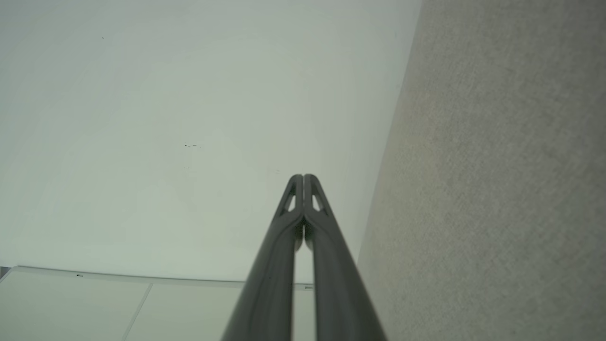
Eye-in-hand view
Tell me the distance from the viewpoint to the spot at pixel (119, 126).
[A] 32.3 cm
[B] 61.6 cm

B

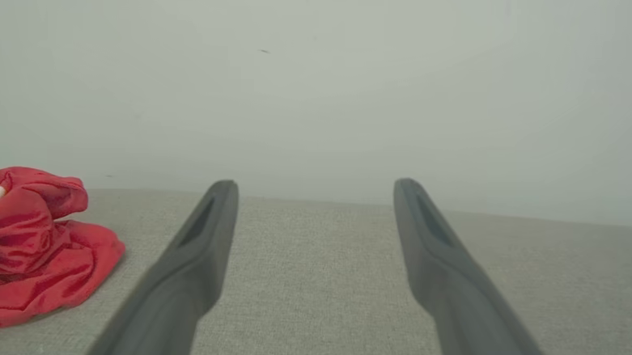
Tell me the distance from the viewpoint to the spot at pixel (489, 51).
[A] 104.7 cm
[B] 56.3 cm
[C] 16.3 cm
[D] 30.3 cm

B

